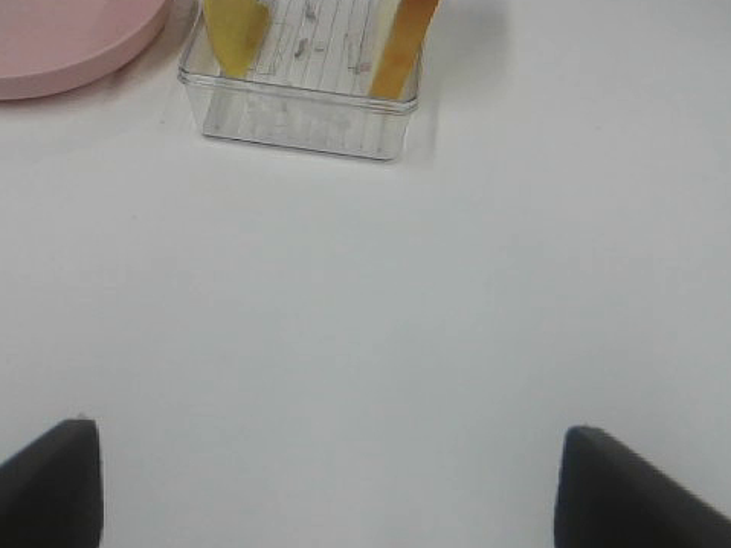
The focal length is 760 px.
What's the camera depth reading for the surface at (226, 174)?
43.2cm
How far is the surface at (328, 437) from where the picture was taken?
34.6cm
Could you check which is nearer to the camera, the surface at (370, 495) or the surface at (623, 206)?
the surface at (370, 495)
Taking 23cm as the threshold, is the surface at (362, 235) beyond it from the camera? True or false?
true
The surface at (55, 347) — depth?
36.1cm
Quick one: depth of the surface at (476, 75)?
49.4cm
